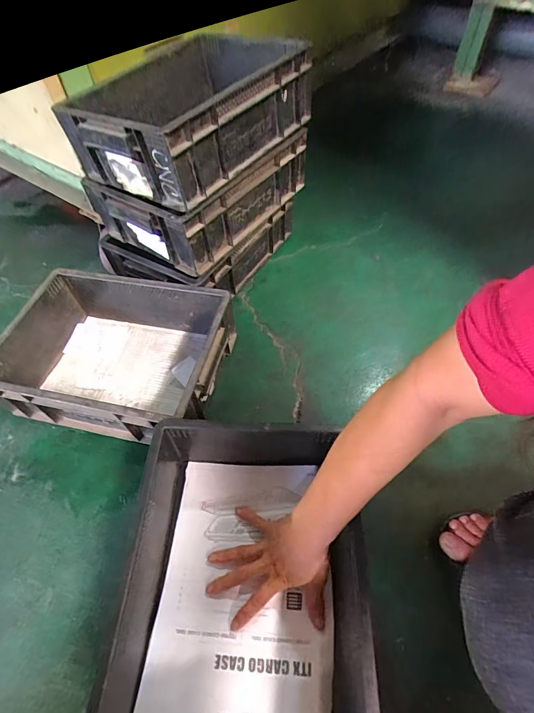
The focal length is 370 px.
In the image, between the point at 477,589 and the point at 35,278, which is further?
the point at 35,278

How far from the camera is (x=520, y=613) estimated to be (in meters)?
0.158

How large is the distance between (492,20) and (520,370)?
1999 mm

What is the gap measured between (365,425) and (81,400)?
38.2 cm

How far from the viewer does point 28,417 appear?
2.033 feet

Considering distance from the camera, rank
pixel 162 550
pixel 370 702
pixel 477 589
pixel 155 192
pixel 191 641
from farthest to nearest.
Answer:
pixel 155 192 → pixel 162 550 → pixel 191 641 → pixel 370 702 → pixel 477 589

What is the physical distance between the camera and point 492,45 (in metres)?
1.260

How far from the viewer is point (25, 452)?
59.3 cm

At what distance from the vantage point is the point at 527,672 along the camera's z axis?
148mm

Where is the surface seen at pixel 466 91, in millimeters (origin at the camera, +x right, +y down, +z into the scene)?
(752, -998, 1401)

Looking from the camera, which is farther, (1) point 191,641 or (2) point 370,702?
(1) point 191,641

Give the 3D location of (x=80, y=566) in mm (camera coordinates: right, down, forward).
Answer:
(-249, 280, 496)

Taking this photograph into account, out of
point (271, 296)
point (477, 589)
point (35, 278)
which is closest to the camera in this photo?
point (477, 589)

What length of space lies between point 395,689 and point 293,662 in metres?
0.114

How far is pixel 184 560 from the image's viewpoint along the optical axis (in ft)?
1.571

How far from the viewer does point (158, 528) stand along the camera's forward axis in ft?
1.618

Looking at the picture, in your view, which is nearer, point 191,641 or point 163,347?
point 191,641

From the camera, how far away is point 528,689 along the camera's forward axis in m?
0.147

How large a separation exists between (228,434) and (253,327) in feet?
0.918

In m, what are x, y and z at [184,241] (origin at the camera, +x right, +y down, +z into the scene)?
(-0.129, -0.180, 0.581)

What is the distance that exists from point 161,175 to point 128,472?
434 millimetres

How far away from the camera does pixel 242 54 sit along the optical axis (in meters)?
0.620

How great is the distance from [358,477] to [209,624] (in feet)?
0.877
